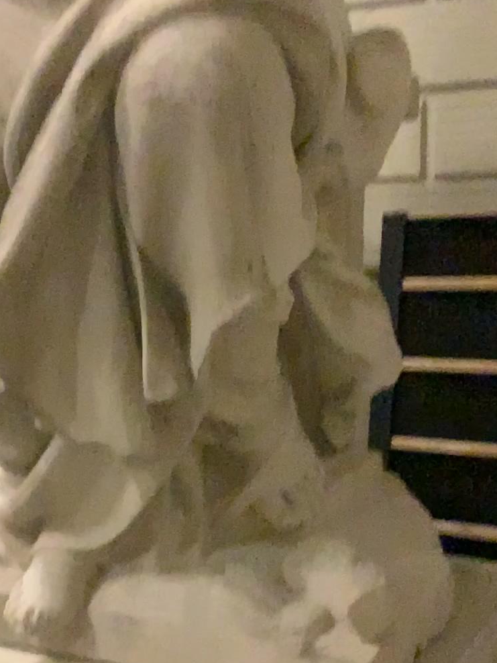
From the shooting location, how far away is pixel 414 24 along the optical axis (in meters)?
3.76

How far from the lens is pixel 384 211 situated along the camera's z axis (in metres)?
3.53

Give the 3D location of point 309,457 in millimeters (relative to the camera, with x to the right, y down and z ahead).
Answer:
(136, 282, 2387)

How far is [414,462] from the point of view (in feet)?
10.9

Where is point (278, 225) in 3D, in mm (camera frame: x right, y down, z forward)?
(53, -182, 1881)

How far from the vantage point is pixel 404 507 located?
8.90 feet

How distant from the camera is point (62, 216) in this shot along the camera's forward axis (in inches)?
71.7

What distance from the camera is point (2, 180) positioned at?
1935 millimetres

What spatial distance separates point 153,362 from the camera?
1843 mm

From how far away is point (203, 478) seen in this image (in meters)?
2.39

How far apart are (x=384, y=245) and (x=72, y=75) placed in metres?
1.81

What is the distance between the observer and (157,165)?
1751 mm

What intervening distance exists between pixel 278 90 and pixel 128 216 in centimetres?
36

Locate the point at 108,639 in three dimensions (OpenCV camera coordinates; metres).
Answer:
(-0.31, 0.68, 2.33)
